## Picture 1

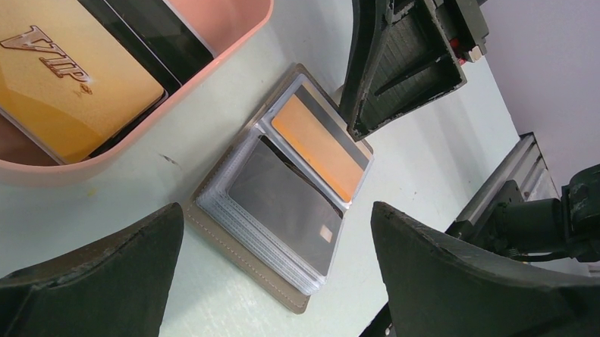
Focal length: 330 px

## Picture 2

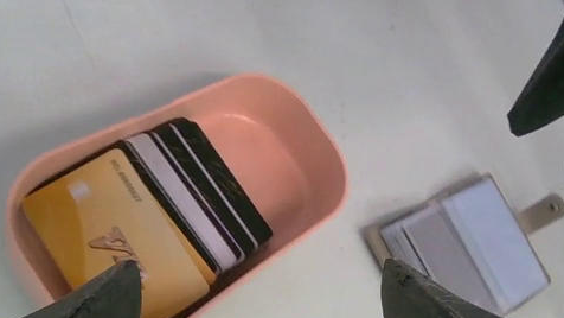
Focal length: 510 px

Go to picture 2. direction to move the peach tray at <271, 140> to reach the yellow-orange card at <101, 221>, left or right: left
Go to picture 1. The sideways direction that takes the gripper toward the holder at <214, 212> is left.
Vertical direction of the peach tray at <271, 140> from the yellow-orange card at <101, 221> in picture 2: up
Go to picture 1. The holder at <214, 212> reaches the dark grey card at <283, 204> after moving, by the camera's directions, 0.04 m right, 0.00 m up and 0.02 m forward.
